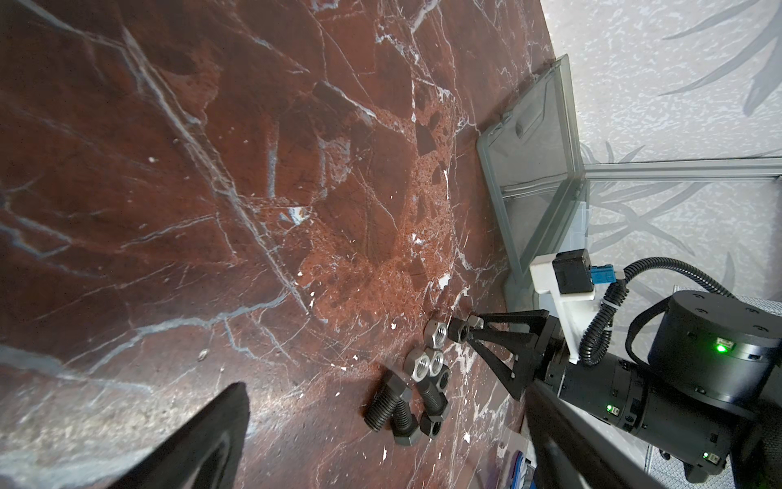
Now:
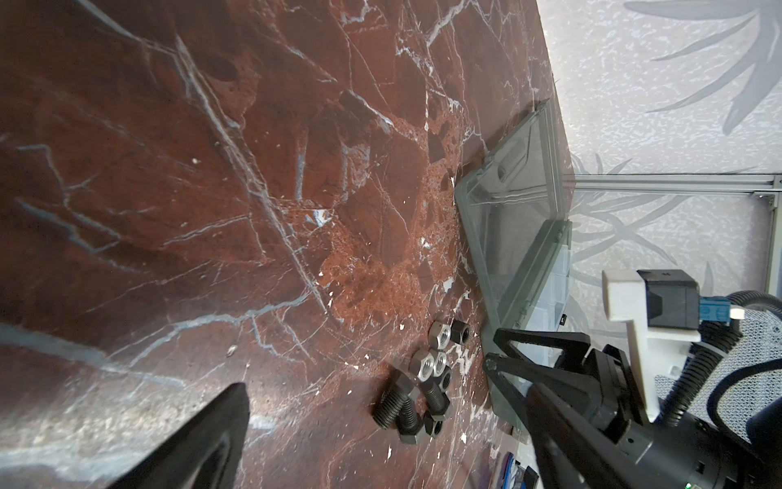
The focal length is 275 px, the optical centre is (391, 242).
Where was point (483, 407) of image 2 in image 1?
[487, 406]
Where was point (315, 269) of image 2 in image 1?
[293, 268]
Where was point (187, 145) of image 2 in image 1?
[141, 143]
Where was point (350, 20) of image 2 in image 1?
[322, 7]
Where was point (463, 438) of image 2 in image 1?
[466, 437]
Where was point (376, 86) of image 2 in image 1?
[355, 76]
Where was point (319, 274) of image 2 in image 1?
[298, 274]
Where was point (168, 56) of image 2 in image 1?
[115, 50]
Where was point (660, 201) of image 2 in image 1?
[676, 189]
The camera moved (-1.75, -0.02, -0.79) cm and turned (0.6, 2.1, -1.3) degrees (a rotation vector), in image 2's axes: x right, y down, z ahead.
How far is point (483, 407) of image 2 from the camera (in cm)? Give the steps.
Match in image 1: (487, 406)
Lens distortion: small, but non-square pixels can throw off triangulation
Depth by eye ≈ 43.3 cm
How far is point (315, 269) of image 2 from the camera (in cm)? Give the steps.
Match in image 1: (293, 268)
Lens distortion: small
Corrected for the turn = (293, 268) rotated by (-0.6, -2.1, 1.3) degrees = (281, 269)
Disparity in x = 281 - 315 = -34 px
Pixels from centre = 281 - 391 = -110 px
Depth = (focal length × move right - pixels from centre × move ahead) / disparity = (275 × (-1.75) - (-110) × (-0.79)) / (-34) = (-481.25 - 86.9) / (-34) = -568.15 / (-34) = 16.7 cm
